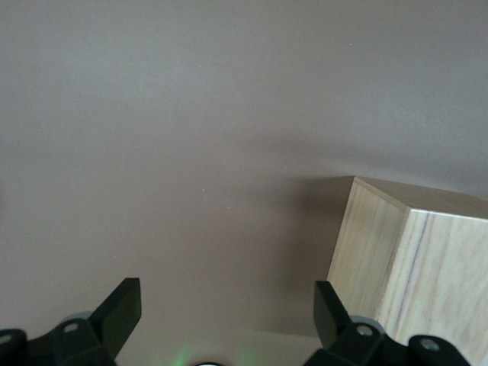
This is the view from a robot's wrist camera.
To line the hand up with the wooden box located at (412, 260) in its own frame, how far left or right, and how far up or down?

right: 25.9 cm / down: 7.4 cm

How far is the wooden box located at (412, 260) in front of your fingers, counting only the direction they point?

approximately 27.3 cm

